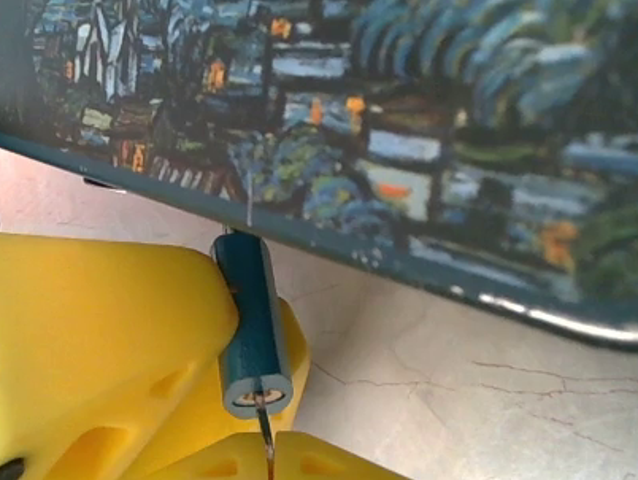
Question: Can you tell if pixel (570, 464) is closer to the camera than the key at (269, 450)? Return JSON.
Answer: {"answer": false}

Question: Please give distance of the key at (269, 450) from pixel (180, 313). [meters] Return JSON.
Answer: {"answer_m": 0.022}

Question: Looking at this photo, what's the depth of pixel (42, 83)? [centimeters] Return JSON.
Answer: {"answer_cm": 9.6}

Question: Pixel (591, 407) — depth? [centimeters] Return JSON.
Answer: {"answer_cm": 11.3}

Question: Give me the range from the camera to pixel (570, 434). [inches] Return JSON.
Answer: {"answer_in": 4.5}

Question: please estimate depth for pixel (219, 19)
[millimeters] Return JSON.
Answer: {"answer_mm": 64}

